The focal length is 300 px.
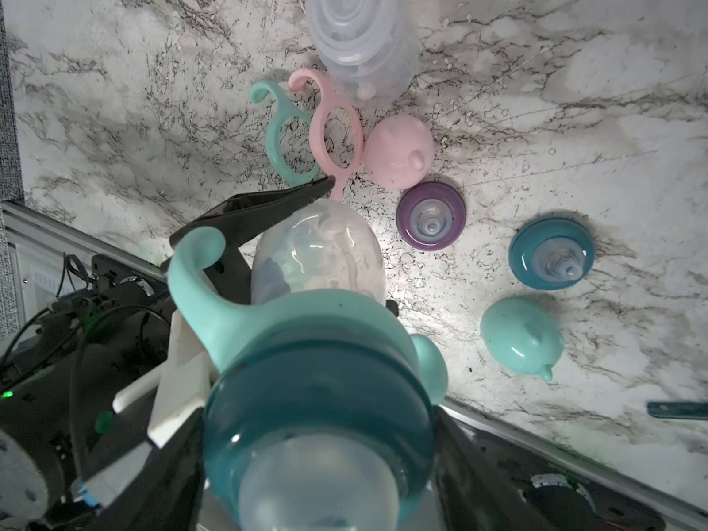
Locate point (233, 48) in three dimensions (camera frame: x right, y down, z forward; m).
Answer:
(-0.134, -0.223, 0.309)

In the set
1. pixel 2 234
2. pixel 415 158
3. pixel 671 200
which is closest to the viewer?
pixel 415 158

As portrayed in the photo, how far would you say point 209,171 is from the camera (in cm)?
35.6

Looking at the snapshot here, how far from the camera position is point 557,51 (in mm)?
269

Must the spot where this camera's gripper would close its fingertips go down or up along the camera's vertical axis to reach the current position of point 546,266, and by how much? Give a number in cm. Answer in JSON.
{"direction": "up", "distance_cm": 4.8}

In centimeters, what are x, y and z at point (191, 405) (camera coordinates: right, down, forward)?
(-5.6, 4.5, 9.8)

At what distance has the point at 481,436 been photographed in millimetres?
394

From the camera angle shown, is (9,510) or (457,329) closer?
(9,510)

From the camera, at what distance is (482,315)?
35.2 centimetres

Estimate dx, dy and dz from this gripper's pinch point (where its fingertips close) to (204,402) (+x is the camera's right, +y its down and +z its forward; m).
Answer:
(-0.042, -0.003, 0.005)

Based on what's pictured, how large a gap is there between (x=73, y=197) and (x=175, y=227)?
191 millimetres

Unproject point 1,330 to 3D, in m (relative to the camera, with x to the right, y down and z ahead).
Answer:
(-0.703, 0.123, 0.514)

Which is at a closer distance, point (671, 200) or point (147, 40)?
point (671, 200)

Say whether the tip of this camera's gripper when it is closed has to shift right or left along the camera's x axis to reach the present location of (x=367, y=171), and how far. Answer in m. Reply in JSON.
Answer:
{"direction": "right", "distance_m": 0.023}

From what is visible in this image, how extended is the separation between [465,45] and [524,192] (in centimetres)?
13.8

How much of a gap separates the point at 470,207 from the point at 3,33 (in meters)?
0.661

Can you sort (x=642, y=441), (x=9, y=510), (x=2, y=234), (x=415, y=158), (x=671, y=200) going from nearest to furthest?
1. (x=9, y=510)
2. (x=415, y=158)
3. (x=671, y=200)
4. (x=642, y=441)
5. (x=2, y=234)

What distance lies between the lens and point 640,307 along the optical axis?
0.322 meters

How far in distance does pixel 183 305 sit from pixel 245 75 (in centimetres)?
30.7

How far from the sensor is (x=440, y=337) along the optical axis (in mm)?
368

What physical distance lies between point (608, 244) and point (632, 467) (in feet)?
0.787

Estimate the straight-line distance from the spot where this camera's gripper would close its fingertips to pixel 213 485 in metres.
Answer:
0.034

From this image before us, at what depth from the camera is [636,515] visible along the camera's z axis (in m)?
0.382

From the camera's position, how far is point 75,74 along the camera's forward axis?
0.349m

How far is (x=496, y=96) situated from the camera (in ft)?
0.940

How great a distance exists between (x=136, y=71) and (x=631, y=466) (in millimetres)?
713

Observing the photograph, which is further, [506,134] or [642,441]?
[642,441]
